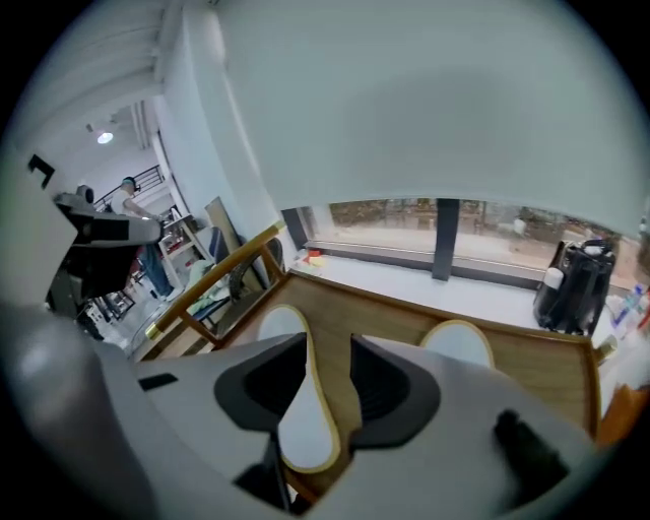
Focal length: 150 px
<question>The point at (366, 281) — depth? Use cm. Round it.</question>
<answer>73</answer>
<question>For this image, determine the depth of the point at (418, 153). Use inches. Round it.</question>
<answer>14</answer>
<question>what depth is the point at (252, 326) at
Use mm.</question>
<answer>313</answer>
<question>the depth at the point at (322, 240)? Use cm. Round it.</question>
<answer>115</answer>
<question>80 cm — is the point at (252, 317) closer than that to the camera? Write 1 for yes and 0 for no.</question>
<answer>1</answer>
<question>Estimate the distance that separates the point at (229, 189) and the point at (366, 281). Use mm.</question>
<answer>904</answer>
